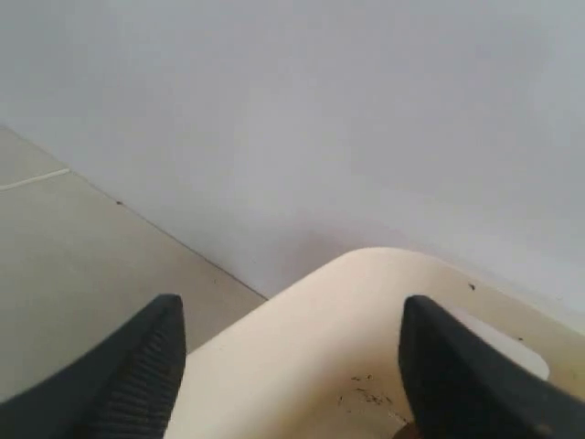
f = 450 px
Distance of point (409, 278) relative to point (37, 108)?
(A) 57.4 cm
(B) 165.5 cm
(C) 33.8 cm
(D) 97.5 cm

(A) 57.4 cm

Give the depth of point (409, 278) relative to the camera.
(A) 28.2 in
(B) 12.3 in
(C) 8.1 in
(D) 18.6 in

(B) 12.3 in

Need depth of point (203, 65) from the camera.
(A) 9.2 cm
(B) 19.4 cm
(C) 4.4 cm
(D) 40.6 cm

(D) 40.6 cm

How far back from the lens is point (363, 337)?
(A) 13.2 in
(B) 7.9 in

(A) 13.2 in

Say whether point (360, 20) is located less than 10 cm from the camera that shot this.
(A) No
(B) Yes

(A) No

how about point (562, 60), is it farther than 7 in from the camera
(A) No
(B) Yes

(B) Yes

